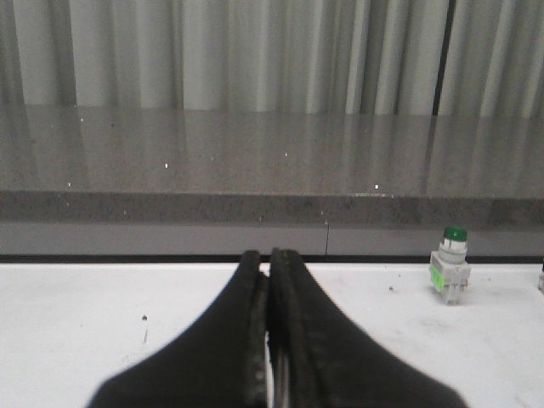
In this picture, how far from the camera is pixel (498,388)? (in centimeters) 35.4 centimeters
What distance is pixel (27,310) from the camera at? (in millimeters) 435 millimeters
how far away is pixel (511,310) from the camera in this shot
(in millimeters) 460 millimeters
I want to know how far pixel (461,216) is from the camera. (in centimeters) 53.1 centimeters
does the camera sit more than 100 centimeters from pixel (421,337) no
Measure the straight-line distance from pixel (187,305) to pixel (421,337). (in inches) 9.6 inches
